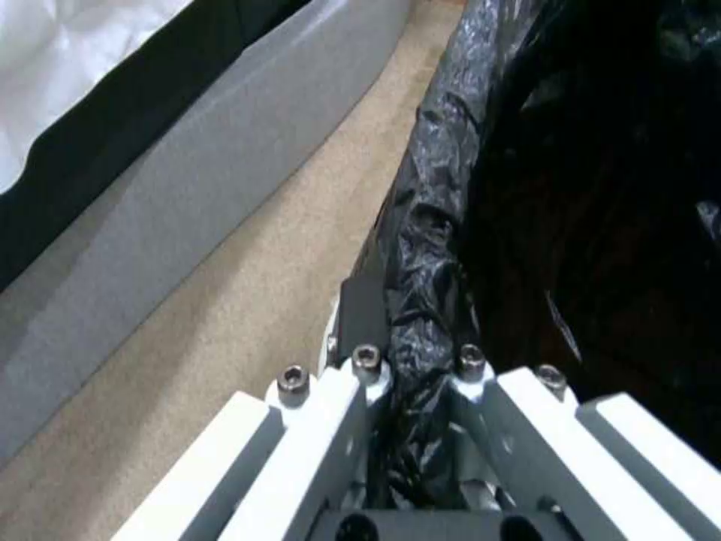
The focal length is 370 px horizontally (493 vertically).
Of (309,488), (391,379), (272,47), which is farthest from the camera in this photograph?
(272,47)

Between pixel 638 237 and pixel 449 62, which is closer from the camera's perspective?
pixel 449 62

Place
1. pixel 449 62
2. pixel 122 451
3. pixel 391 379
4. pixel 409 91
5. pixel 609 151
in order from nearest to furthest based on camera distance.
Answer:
pixel 391 379 → pixel 449 62 → pixel 609 151 → pixel 122 451 → pixel 409 91

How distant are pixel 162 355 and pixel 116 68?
11.10 inches

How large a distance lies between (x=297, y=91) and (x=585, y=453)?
2.066 feet

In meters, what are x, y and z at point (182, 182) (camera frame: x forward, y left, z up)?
(0.502, 0.244, 0.090)

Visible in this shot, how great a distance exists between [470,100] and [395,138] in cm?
62.0

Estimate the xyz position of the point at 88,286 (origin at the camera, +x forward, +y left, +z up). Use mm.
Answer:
(440, 328, -15)

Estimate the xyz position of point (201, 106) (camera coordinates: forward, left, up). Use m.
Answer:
(0.492, 0.214, 0.165)

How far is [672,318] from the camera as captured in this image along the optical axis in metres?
0.194

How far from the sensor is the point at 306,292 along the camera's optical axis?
55.6 centimetres

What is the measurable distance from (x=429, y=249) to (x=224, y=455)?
7.0cm

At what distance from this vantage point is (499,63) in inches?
5.41

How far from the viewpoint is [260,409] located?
7.8cm

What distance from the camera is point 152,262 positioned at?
1.659 ft

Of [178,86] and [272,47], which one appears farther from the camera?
[272,47]

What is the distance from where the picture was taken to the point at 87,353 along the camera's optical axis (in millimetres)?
473

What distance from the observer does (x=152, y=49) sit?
40.6 centimetres

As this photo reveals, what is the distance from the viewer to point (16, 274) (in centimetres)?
34.3

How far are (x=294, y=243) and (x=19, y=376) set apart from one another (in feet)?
1.182

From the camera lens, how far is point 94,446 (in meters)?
0.452

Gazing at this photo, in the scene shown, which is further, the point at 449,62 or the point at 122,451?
the point at 122,451

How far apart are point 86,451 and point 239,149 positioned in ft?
1.187
